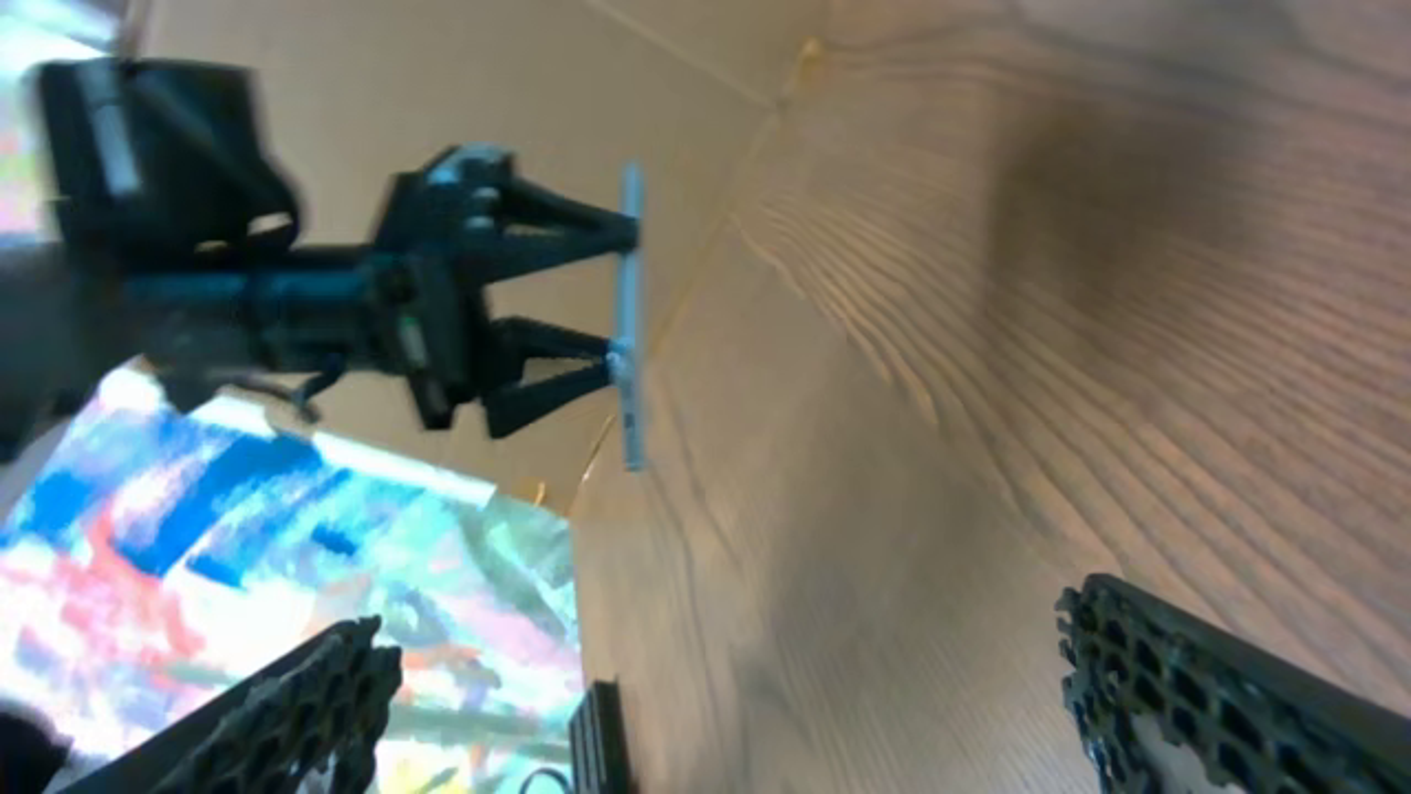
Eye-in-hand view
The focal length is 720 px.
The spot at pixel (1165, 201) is 0 cm above the table.
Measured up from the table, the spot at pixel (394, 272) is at 29 cm.
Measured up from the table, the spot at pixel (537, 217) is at 25 cm.
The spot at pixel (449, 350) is 26 cm above the table.
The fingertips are 23 cm off the table.
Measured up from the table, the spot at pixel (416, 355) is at 27 cm.
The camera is 28 cm above the table.
